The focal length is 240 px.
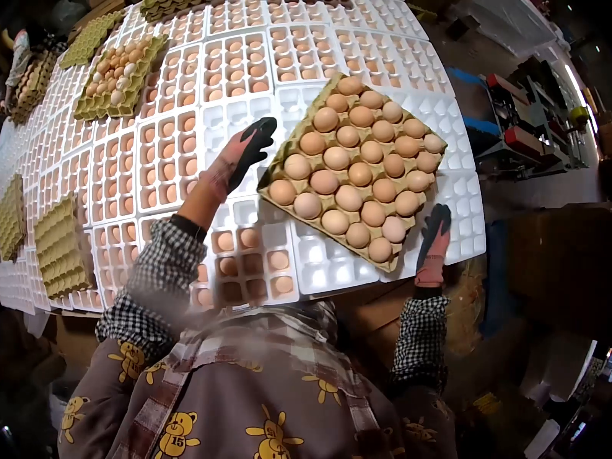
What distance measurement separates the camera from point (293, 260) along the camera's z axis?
49.7 cm

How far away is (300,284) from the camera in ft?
1.66

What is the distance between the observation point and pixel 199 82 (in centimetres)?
45.8

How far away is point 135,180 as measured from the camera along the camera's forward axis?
450 mm

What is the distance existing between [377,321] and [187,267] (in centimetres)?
98.1

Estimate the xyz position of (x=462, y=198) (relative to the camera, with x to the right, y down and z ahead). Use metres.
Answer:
(0.429, -0.085, 0.536)

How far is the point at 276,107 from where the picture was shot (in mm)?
491

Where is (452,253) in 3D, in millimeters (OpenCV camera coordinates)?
(389, 63, 533)

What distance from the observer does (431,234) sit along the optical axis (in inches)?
14.28

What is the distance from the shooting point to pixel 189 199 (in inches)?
12.17

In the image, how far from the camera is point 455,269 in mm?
1336

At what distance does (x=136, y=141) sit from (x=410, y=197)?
0.63 m

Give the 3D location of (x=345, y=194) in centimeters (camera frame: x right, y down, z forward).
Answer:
(6.5, -5.8, 38.0)

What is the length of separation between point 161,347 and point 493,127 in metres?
1.24

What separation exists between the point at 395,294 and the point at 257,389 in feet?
3.28

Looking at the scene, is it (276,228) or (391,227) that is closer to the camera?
(391,227)

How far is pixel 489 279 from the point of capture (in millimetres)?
1292

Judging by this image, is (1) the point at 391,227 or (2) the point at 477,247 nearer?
(1) the point at 391,227

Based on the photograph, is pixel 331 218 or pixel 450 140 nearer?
pixel 331 218

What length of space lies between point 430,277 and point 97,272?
2.562 feet

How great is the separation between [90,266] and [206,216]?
0.46 m
